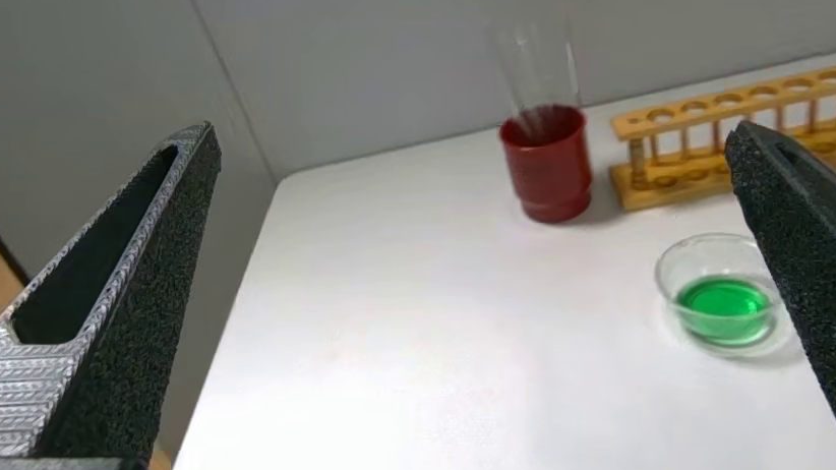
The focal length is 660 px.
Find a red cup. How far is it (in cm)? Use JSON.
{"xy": [550, 157], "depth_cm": 58.5}
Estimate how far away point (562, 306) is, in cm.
53.3
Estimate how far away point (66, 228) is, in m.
0.94
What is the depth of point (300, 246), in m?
0.70
